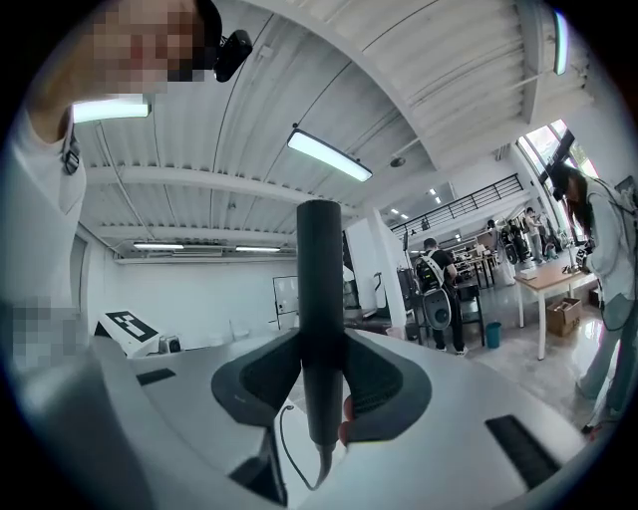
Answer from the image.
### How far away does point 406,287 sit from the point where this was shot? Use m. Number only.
3.02

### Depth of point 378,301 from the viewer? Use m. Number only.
3.19

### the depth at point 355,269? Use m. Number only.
3.42

